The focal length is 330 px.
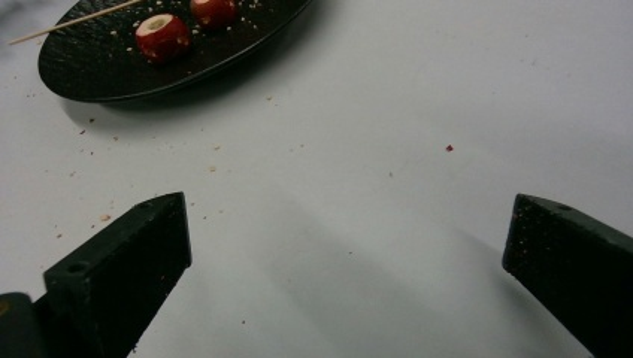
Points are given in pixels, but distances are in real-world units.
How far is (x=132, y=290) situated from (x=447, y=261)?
0.302 feet

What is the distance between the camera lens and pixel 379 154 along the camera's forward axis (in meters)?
0.140

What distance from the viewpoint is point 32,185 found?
179mm

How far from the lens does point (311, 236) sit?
0.410 ft

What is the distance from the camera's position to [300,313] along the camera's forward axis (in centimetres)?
10.9

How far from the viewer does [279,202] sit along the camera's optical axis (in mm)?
137

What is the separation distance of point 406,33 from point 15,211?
0.764 ft

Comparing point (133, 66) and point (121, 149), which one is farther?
point (133, 66)

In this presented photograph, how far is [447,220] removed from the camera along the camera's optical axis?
0.382ft

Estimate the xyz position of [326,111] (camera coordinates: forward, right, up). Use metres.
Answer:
(0.162, 0.005, 0.034)

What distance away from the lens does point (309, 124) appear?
159mm

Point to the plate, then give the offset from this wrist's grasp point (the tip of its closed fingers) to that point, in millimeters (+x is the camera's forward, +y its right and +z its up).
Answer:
[90, 75], offset (90, -151, 72)

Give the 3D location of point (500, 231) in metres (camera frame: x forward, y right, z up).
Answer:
(0.110, 0.063, -0.018)

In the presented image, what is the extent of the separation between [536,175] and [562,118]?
0.102 feet

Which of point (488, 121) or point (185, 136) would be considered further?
point (185, 136)

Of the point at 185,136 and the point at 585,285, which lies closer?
the point at 585,285

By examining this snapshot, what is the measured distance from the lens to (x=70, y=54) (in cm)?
22.3

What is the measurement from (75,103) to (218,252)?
17.3cm
